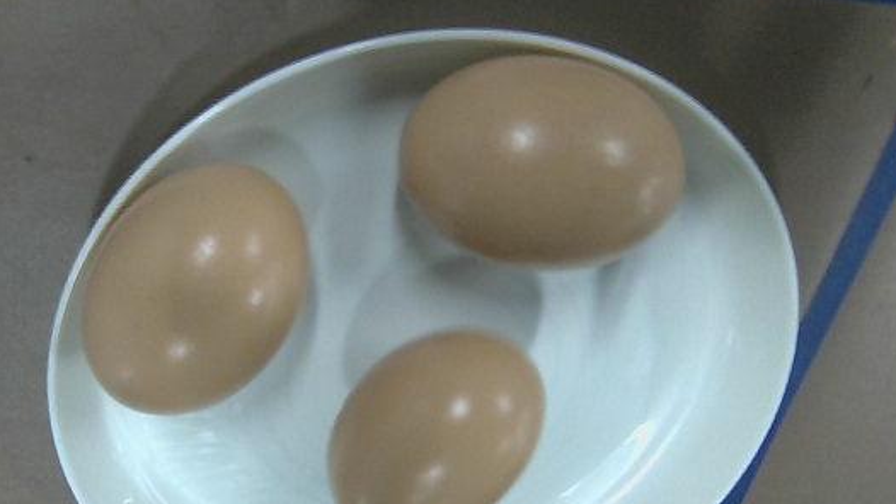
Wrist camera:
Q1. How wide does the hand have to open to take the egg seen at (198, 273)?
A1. about 5.6 centimetres

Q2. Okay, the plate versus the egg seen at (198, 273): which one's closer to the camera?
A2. the egg

